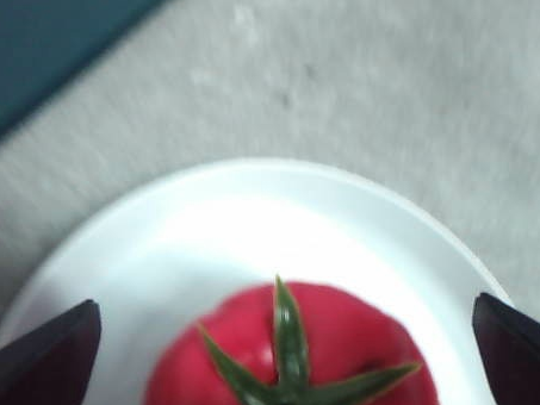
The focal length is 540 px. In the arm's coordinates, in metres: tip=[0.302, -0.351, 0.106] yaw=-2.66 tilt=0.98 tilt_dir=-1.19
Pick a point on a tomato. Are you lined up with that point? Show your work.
Tomato: pixel (316, 380)
Going straight down, the gripper lands at: (286, 328)
Gap right in the image ≈ 0.007 m
Gap up in the image ≈ -0.012 m
Image right, in the arm's axes = (cos(yaw), sin(yaw)) = (cos(-2.66), sin(-2.66)) = (-0.886, -0.463)
Image up, in the arm's axes = (-sin(yaw), cos(yaw)) = (0.463, -0.886)
Move = gap right × image right + gap up × image up = 0.007 × (-0.886, -0.463) + (-0.012) × (0.463, -0.886) = (-0.012, 0.007) m
Goal = tip + move = (0.302, -0.351) + (-0.012, 0.007) = (0.290, -0.344) m
Length of the move = √((-0.012)² + 0.007²) = 0.014 m
Lined up (within 0.02 m)? 0.014 < 0.02, so yes
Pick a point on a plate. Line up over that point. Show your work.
Plate: pixel (210, 231)
Going straight down, the gripper lands at: (286, 328)
Gap right in the image ≈ -0.022 m
Gap up in the image ≈ 0.058 m
Image right, in the arm's axes = (cos(yaw), sin(yaw)) = (cos(-2.66), sin(-2.66)) = (-0.886, -0.463)
Image up, in the arm's axes = (-sin(yaw), cos(yaw)) = (0.463, -0.886)
Move = gap right × image right + gap up × image up = -0.022 × (-0.886, -0.463) + 0.058 × (0.463, -0.886) = (0.046, -0.041) m
Goal = tip + move = (0.302, -0.351) + (0.046, -0.041) = (0.348, -0.392) m
Length of the move = √(0.046² + (-0.041)²) = 0.062 m
Lined up to begin with (within 0.02 m)? 0.062 ≥ 0.02, so no
